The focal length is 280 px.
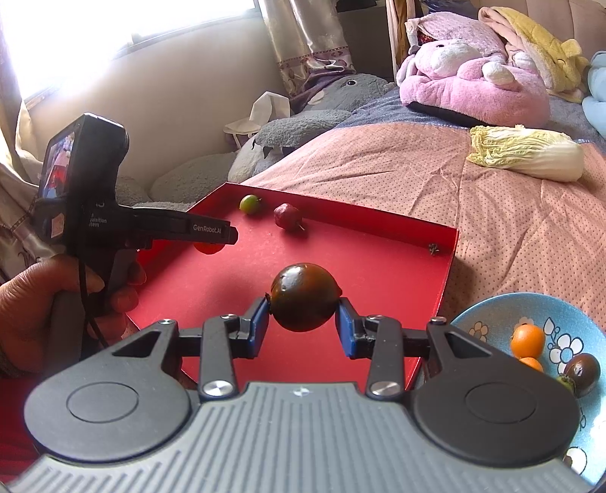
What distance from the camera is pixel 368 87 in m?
1.173

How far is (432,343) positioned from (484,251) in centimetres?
23.8

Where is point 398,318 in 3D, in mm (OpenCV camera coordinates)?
(83, 70, 229)

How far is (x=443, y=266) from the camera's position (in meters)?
0.260

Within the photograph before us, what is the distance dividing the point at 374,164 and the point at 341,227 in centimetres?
15.5

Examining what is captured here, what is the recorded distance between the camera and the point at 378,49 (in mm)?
1268

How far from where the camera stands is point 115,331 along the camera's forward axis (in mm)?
165

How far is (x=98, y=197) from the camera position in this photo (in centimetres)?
13.7

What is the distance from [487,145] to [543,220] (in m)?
0.168

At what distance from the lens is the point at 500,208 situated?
30.1 cm

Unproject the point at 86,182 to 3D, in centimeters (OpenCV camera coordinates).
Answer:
(-12.6, -3.2, 12.8)

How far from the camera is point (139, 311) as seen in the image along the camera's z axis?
286mm

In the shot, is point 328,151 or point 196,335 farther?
point 328,151

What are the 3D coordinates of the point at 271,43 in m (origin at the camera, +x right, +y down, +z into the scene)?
(-0.175, -1.094, 1.320)

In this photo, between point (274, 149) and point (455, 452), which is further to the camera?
point (274, 149)

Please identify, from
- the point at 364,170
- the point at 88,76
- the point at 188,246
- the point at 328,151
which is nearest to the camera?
the point at 188,246

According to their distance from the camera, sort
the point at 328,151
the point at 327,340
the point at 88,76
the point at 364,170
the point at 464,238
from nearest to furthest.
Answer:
the point at 327,340, the point at 464,238, the point at 364,170, the point at 328,151, the point at 88,76

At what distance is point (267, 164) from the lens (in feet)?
3.014

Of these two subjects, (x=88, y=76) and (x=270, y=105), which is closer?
(x=88, y=76)

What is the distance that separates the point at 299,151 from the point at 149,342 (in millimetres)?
543

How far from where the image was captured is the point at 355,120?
648 millimetres

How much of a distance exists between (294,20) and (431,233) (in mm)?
1515

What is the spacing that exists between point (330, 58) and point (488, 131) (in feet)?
3.974
